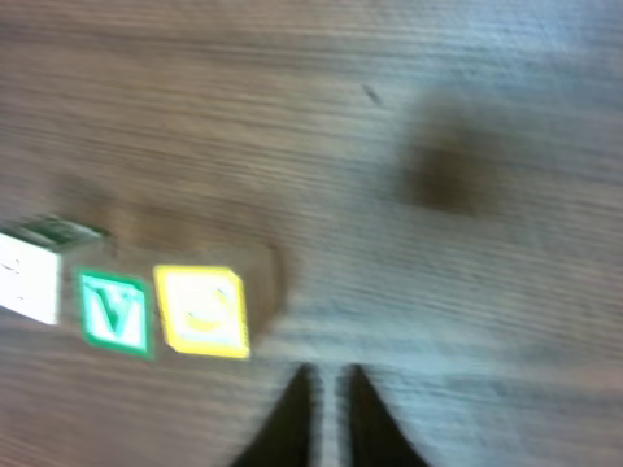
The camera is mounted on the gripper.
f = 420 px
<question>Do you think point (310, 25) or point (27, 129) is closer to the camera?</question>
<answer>point (310, 25)</answer>
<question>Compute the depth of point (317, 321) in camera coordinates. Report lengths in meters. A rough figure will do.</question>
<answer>0.16</answer>
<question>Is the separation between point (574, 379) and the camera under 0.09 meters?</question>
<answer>No</answer>
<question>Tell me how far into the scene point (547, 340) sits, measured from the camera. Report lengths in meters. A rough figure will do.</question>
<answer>0.14</answer>
